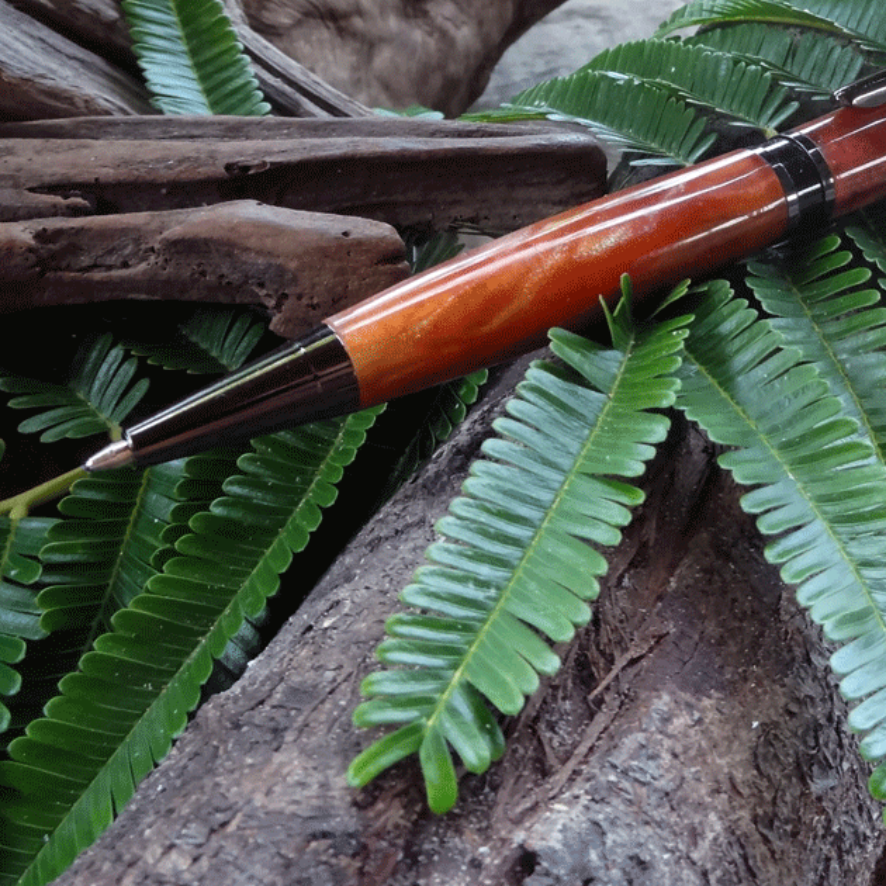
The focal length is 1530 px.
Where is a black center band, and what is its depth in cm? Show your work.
Pixel: (802, 179)
Edges: (782, 134), (822, 225)
Span in the image = sqrt((822 - 782)^2 + (225 - 134)^2) = 99 px
True span: about 1.3 cm
Depth = focal length * true span / span in the image = 1530 * 1.3 / 99 = 20.1 cm
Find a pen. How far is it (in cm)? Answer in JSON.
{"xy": [647, 234], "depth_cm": 18.3}
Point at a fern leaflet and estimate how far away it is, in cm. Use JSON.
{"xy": [847, 568], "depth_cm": 15.6}
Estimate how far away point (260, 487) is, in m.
0.177
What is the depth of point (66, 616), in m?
0.174
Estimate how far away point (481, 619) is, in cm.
14.9
